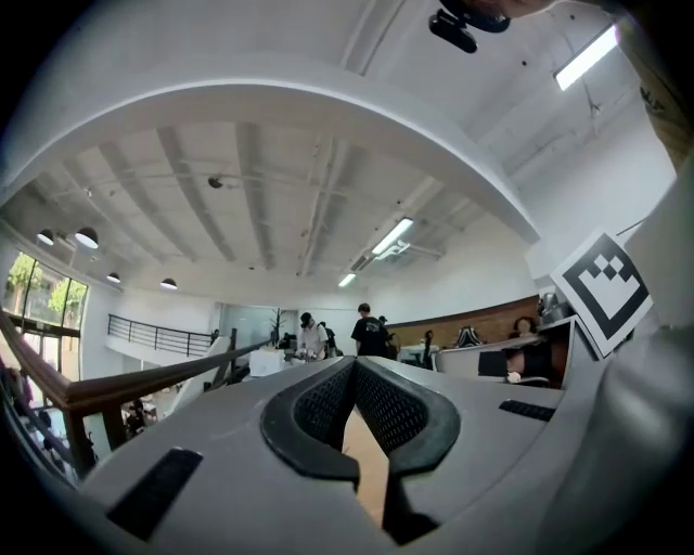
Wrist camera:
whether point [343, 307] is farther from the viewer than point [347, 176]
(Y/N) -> Y
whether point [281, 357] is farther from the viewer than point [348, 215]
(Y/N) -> N
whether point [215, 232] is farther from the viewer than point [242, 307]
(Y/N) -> N
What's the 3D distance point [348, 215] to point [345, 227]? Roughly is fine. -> 0.4 m
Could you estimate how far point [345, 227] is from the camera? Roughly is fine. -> 3.5 m
